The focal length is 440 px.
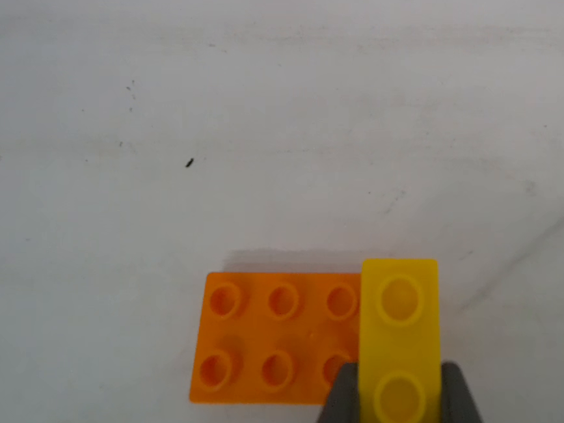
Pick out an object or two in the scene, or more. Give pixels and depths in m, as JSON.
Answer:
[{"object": "white desk", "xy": [462, 43], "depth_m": 0.145}, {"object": "yellow brick", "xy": [400, 352], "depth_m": 0.083}, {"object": "flat orange brick", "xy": [274, 340], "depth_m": 0.124}]

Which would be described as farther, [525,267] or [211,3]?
[211,3]

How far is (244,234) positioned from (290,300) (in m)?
0.031

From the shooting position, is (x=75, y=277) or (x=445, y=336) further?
(x=75, y=277)

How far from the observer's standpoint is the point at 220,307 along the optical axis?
0.129 m

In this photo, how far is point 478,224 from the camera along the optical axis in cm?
12.9

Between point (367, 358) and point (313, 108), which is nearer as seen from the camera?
point (367, 358)

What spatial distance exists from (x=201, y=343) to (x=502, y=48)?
0.131 metres

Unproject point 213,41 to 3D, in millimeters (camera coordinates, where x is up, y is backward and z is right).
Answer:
(60, -169, -25)

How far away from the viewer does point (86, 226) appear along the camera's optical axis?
0.527 ft

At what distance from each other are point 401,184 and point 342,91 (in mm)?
38

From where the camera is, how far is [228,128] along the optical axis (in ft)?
0.519

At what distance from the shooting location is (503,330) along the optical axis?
0.121 metres

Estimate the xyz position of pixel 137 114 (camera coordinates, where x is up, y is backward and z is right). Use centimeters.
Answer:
(3.3, -16.8, -4.8)

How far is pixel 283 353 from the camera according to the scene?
0.396 ft

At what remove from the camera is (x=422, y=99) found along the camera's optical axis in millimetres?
143

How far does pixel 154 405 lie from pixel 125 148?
7.6 centimetres

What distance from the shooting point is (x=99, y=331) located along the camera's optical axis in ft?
0.495
